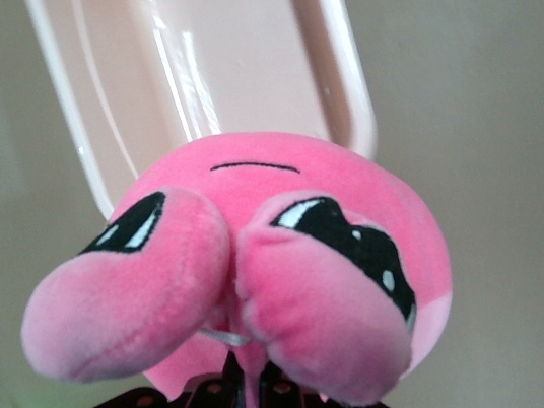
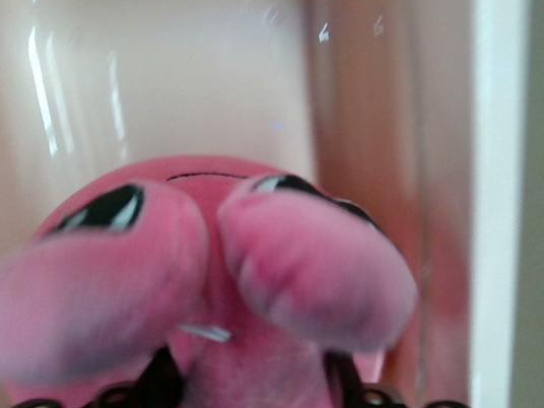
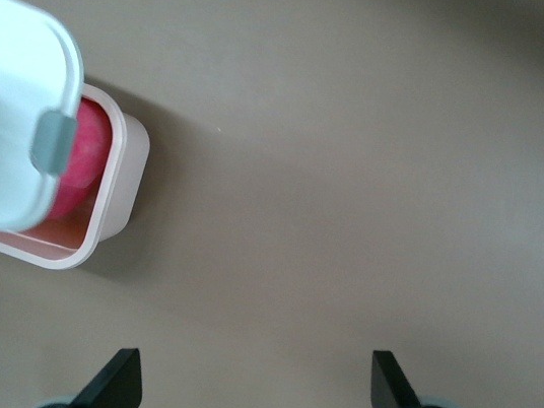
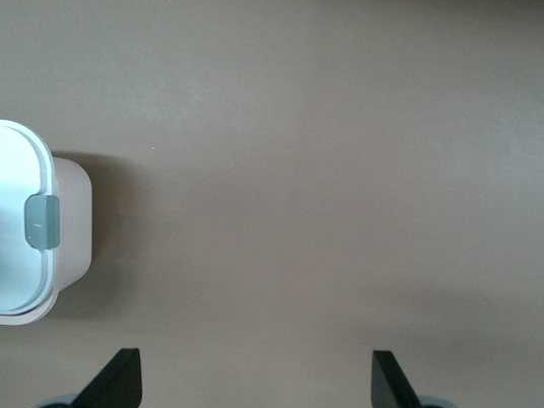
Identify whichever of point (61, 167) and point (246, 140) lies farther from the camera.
Point (246, 140).

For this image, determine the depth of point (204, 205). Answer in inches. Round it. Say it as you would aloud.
Twenty-three inches.

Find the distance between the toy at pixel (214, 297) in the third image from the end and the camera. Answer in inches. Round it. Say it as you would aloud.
Six inches.

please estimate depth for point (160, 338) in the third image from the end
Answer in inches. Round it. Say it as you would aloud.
Five inches.

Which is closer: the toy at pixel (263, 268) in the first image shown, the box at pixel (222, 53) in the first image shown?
The toy.

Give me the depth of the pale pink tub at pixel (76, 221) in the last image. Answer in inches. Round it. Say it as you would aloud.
Twenty-one inches.

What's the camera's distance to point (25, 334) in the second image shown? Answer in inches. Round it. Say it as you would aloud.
Five inches.

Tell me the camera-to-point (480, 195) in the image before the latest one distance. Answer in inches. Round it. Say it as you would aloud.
Twenty-one inches.

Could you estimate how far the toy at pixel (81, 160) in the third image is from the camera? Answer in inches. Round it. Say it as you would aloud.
Eighteen inches.

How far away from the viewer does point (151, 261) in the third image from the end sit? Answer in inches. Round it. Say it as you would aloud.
Five inches.

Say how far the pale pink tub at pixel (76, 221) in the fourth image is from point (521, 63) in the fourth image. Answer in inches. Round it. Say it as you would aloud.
Twenty-five inches.

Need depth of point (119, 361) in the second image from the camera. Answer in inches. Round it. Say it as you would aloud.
Five inches.

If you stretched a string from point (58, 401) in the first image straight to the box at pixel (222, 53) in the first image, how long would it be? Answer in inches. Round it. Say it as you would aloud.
Twenty inches.

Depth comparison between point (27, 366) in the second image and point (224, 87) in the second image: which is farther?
Point (224, 87) in the second image.

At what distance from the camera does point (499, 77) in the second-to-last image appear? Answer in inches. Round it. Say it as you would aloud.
Twenty-one inches.

